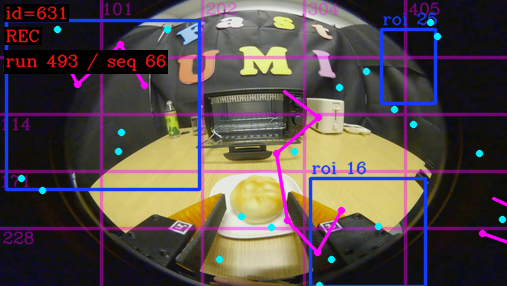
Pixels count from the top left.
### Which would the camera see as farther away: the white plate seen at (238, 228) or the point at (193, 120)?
The point at (193, 120).

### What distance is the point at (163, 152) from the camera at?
38.2 centimeters.

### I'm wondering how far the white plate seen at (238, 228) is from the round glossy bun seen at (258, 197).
5.6 centimeters.

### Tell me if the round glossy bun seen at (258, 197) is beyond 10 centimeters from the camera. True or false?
True.

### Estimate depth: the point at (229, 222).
13.4 centimeters.

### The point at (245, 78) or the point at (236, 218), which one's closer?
The point at (236, 218).

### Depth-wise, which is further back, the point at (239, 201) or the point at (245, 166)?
The point at (245, 166).

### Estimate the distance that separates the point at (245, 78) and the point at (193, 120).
45.0 centimeters.

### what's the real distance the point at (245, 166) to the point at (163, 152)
33.1 centimeters.

